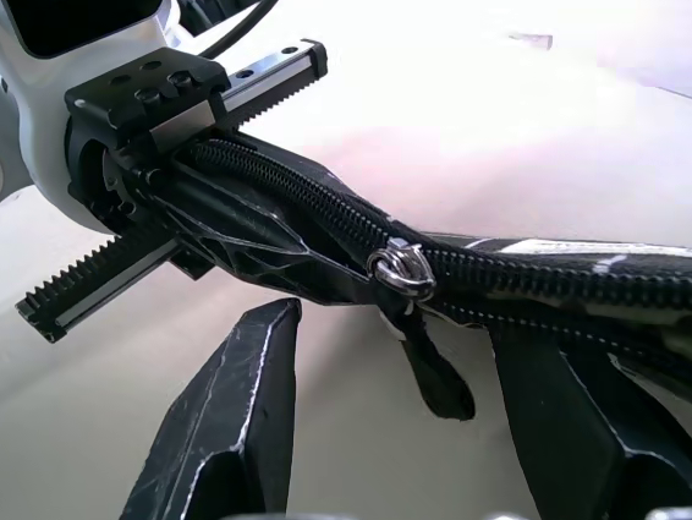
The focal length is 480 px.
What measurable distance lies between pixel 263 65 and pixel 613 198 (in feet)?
0.46

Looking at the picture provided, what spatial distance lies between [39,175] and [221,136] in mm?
54

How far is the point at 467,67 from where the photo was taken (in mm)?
287

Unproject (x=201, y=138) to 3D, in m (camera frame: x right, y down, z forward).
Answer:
(-0.040, -0.034, 0.135)

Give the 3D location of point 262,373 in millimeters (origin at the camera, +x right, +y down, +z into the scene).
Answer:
(-12, 16, 68)

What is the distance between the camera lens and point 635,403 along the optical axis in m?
0.06

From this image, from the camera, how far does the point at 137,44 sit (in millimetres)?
143

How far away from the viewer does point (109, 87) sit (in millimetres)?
129

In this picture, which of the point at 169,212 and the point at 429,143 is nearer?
the point at 169,212

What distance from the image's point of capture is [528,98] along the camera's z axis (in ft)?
0.81

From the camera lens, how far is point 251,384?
0.07 m

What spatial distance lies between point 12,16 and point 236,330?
9.8 centimetres

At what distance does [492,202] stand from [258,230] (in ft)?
0.43

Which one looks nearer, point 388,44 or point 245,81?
point 245,81

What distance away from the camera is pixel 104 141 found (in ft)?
0.40

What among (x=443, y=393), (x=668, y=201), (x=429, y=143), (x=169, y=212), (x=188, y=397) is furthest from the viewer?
(x=429, y=143)

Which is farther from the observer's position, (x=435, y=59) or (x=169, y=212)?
(x=435, y=59)

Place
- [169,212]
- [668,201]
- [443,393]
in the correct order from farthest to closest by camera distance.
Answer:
1. [668,201]
2. [169,212]
3. [443,393]

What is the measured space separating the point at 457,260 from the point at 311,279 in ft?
0.11

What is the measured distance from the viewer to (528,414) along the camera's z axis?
73 mm

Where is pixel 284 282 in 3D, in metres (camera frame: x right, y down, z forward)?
(-0.013, 0.005, 0.101)

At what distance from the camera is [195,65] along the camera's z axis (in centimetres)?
13.5
